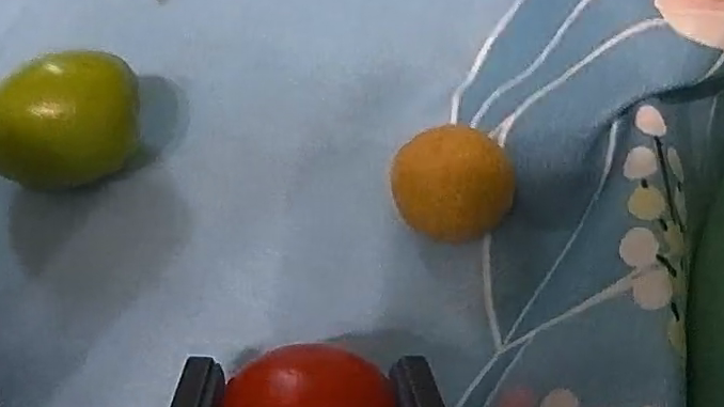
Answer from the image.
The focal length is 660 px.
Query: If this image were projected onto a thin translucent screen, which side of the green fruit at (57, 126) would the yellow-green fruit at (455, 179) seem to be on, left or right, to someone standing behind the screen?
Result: Left
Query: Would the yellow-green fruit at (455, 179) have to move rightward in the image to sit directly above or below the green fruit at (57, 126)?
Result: No
